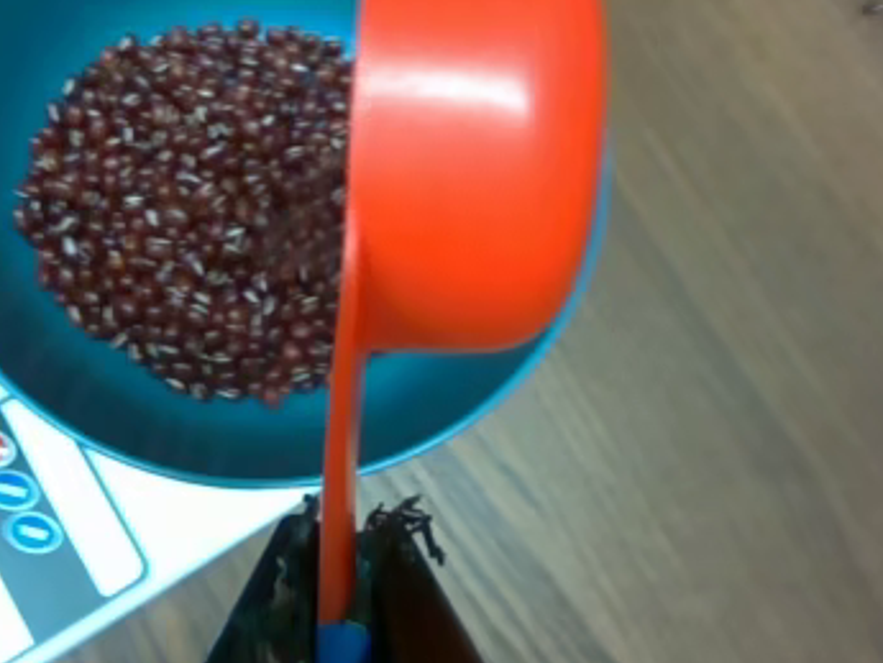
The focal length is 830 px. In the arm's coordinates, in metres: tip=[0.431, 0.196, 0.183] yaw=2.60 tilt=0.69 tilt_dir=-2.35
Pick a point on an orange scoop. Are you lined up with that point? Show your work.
Orange scoop: pixel (477, 116)
Spot straight below the gripper: (260, 497)
Error right in the picture: about 0.009 m
Error up in the picture: about 0.049 m
Picture right, in the arm's axes = (cos(yaw), sin(yaw)) = (cos(2.60), sin(2.60)) = (-0.857, 0.516)
Picture up, in the arm's axes = (-sin(yaw), cos(yaw)) = (-0.516, -0.857)
Move = error right * picture right + error up * picture up = 0.009 * (-0.857, 0.516) + 0.049 * (-0.516, -0.857) = (-0.033, -0.037) m
Target = tip + move = (0.431, 0.196) + (-0.033, -0.037) = (0.398, 0.159) m
Length of the move = sqrt((-0.033)^2 + (-0.037)^2) = 0.050 m
Lined up (within 0.02 m)? 0.050 >= 0.02, so no
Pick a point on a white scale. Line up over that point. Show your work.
White scale: pixel (39, 533)
Spot straight below the gripper: (260, 497)
Error right in the picture: about -0.065 m
Error up in the picture: about -0.011 m
Picture right, in the arm's axes = (cos(yaw), sin(yaw)) = (cos(2.60), sin(2.60)) = (-0.857, 0.516)
Picture up, in the arm's axes = (-sin(yaw), cos(yaw)) = (-0.516, -0.857)
Move = error right * picture right + error up * picture up = -0.065 * (-0.857, 0.516) + (-0.011) * (-0.516, -0.857) = (0.061, -0.024) m
Target = tip + move = (0.431, 0.196) + (0.061, -0.024) = (0.492, 0.172) m
Length of the move = sqrt(0.061^2 + (-0.024)^2) = 0.066 m
Lined up already (within 0.02 m)? 0.066 >= 0.02, so no
